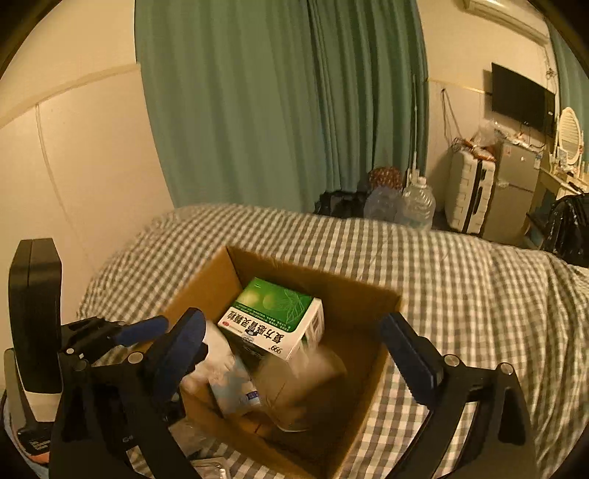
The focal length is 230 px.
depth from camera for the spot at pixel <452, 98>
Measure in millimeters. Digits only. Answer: 1179
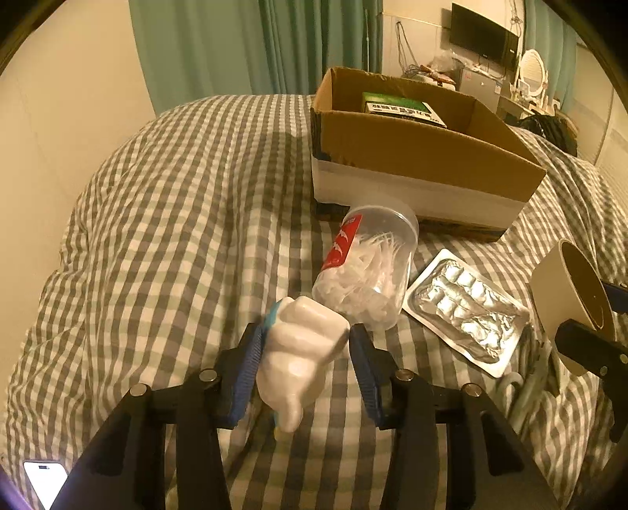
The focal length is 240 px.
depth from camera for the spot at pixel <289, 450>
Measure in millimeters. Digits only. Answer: 102
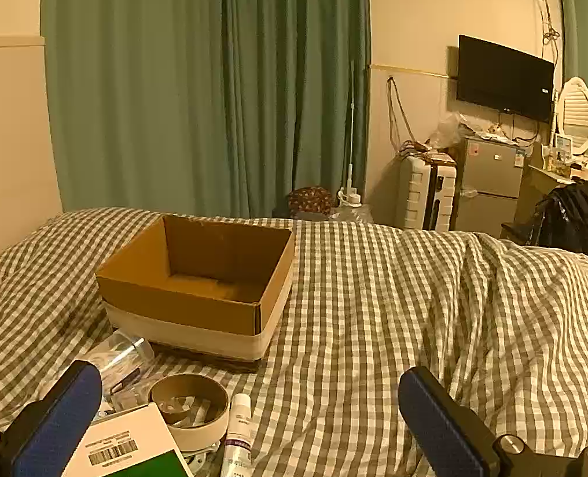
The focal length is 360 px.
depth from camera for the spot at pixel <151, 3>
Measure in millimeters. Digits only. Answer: 1162
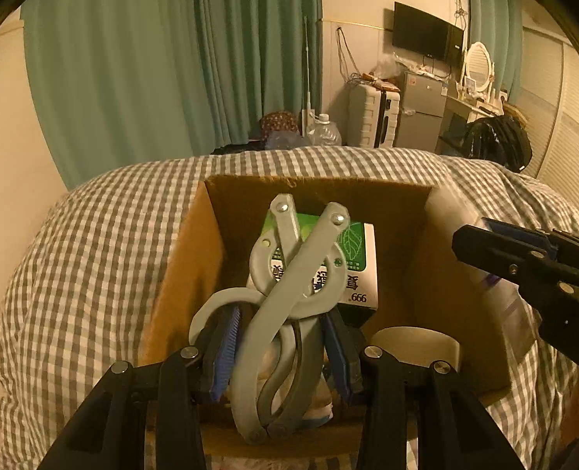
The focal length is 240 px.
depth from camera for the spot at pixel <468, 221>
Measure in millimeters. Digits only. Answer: 156
